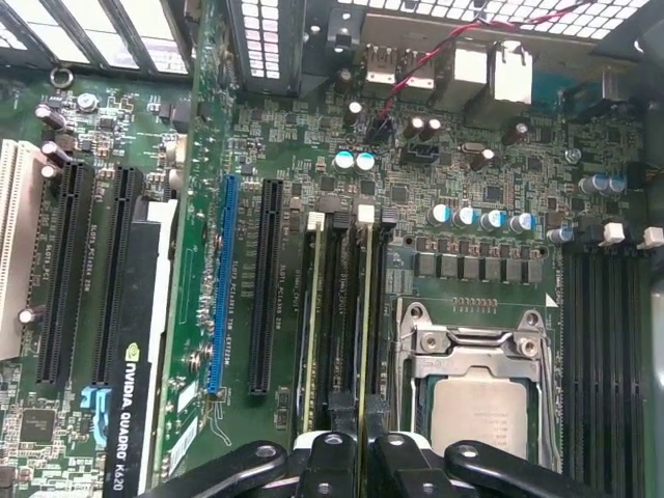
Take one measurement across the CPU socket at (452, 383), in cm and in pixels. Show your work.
Actual span ≈ 7.3 cm
Edge pixels: (394, 379), (551, 390)
Span in the image = √((551 - 394)² + (390 - 379)²) = 157 px
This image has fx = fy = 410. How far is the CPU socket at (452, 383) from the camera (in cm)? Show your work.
Depth = focal length · actual span / span in the image = 410 · 7.3 / 157 = 19.1 cm
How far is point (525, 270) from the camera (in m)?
0.191
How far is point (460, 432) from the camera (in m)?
0.176
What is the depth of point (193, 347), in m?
0.129
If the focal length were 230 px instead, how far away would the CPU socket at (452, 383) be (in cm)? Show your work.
Depth = focal length · actual span / span in the image = 230 · 7.3 / 157 = 10.7 cm
